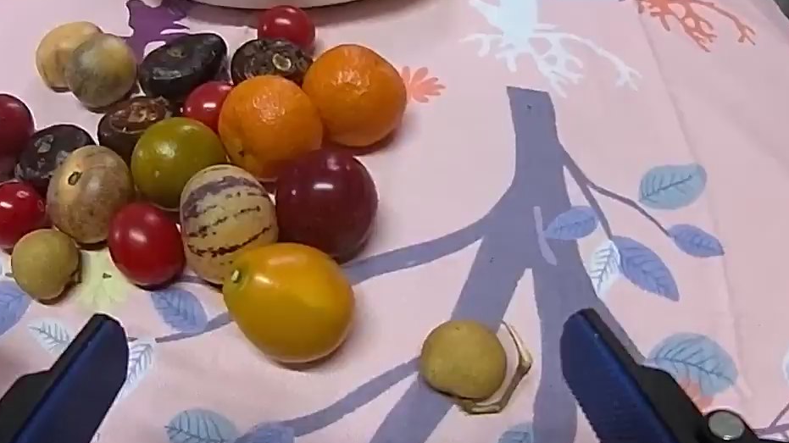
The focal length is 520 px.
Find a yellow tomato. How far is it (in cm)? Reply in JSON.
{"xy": [289, 294], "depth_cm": 15.2}
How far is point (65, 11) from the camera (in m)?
0.340
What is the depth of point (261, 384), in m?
0.164
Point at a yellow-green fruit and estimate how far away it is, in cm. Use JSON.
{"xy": [463, 358], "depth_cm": 14.9}
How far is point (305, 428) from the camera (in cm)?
15.4
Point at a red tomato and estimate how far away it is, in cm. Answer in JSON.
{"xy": [142, 236], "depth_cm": 18.1}
